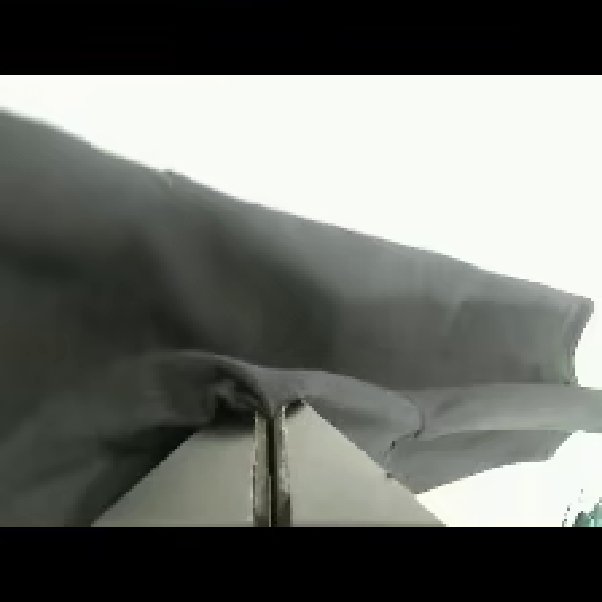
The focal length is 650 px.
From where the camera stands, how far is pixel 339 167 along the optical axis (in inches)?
11.14

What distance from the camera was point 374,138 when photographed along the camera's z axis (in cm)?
30.2

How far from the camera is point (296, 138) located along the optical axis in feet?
0.850

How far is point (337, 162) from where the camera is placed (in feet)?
0.921
